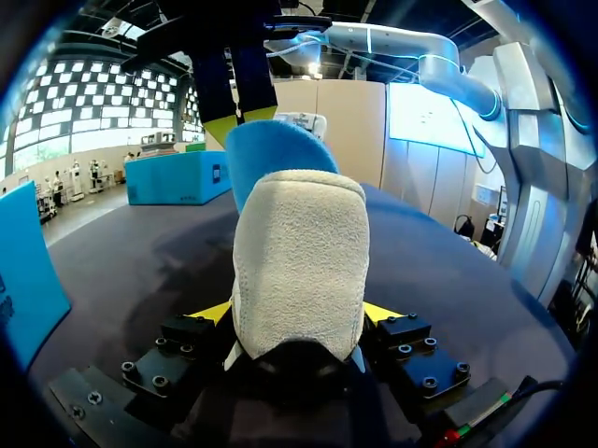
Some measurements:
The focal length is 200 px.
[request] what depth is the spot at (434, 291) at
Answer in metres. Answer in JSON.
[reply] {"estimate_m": 0.183}
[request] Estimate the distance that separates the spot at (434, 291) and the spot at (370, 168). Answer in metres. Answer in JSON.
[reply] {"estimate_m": 2.165}
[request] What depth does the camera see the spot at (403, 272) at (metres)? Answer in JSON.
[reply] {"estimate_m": 0.227}
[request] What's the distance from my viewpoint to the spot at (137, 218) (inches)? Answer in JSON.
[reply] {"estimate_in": 14.1}
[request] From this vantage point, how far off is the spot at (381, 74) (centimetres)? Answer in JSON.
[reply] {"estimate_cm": 373.9}
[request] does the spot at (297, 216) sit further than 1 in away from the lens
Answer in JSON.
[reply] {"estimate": true}
